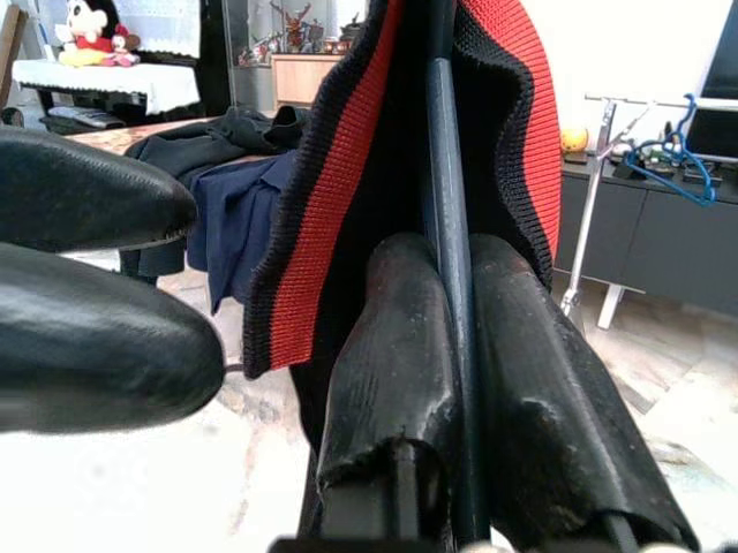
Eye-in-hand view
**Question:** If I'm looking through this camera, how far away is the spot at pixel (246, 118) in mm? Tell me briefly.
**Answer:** Depth: 848 mm.

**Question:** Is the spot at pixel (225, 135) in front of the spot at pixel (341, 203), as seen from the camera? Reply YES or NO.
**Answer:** NO

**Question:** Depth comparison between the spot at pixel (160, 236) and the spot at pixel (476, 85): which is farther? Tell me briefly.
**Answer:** The spot at pixel (160, 236) is the more distant one.

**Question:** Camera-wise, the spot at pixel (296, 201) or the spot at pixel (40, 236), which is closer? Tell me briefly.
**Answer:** The spot at pixel (296, 201).

